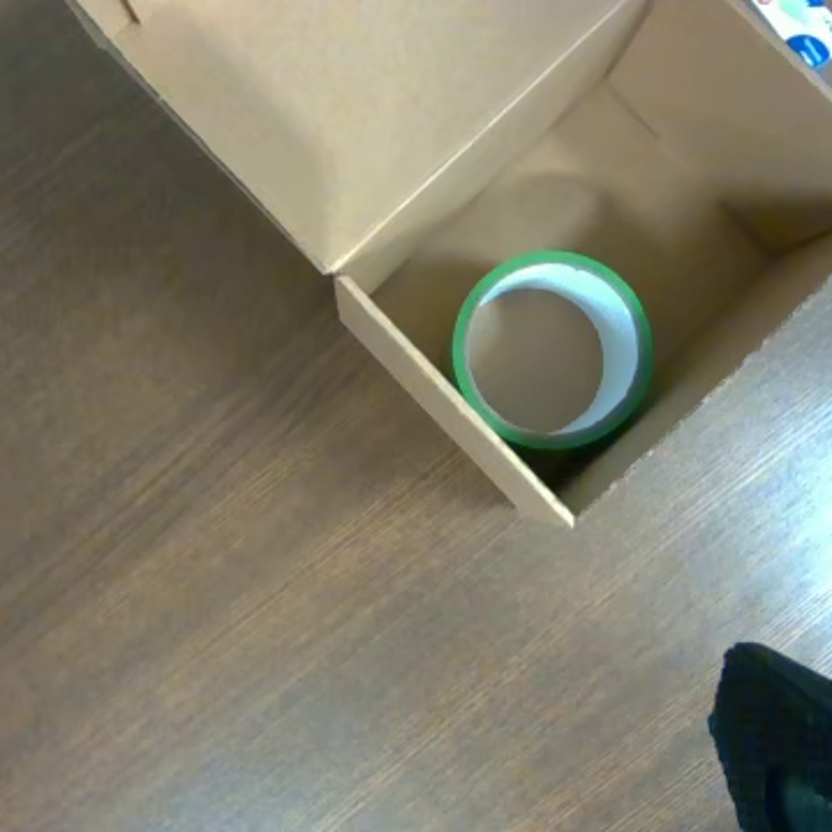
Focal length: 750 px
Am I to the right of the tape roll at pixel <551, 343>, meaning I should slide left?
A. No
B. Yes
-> A. No
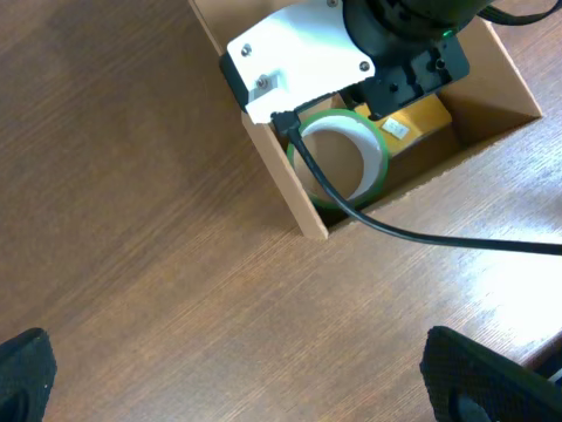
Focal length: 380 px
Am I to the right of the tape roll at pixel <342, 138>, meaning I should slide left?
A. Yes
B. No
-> B. No
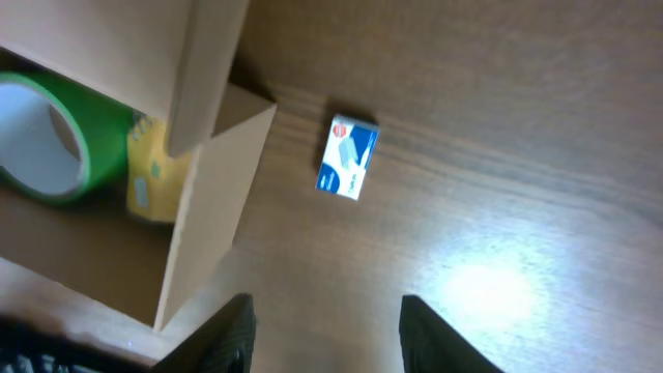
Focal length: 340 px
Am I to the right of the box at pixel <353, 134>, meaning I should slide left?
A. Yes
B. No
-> B. No
